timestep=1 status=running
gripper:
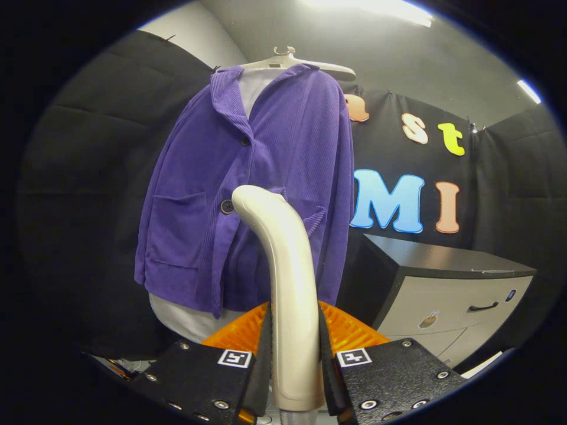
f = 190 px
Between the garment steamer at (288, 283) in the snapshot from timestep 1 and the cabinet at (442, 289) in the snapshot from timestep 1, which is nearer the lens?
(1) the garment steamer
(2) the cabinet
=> 1
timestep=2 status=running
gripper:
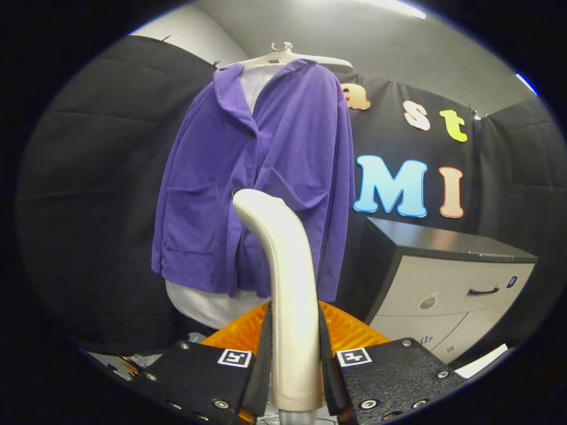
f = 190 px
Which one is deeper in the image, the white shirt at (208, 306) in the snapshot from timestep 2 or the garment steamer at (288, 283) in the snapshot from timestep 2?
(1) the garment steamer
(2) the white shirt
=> 2
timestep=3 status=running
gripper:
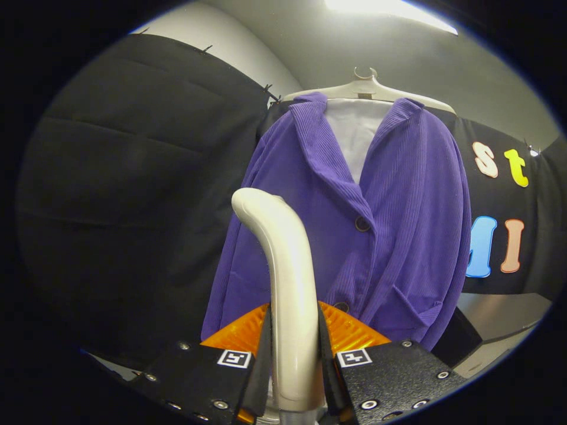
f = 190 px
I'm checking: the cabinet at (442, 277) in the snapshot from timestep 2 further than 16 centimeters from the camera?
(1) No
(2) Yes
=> 2
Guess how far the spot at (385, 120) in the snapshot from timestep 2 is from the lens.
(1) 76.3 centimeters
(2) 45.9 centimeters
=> 1
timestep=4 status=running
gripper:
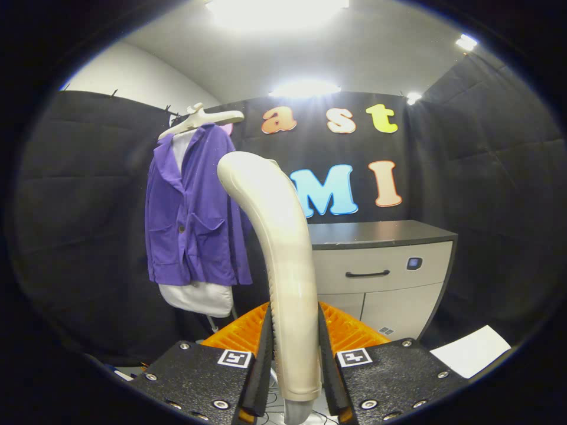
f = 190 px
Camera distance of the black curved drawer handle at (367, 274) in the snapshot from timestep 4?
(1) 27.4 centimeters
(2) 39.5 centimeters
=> 2
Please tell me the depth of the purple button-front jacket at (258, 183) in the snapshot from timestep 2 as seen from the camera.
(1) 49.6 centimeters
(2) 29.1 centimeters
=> 2
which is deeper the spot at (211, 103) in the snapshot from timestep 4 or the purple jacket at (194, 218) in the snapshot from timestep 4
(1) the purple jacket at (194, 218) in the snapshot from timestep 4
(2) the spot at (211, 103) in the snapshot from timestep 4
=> 2
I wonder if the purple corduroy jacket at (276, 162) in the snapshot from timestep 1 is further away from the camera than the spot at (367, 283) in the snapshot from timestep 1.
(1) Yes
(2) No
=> 2
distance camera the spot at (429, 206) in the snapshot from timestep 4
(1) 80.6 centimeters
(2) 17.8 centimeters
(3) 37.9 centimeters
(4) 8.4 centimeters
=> 1
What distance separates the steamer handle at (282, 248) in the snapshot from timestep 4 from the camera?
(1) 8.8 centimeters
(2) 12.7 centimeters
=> 2
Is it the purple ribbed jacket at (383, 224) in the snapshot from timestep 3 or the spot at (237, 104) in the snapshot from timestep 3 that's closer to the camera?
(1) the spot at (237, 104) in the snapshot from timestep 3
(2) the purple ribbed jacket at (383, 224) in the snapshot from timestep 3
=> 2
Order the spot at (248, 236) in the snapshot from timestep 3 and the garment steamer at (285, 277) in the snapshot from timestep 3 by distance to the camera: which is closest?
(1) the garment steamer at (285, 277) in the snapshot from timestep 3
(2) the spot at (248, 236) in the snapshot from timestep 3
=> 1
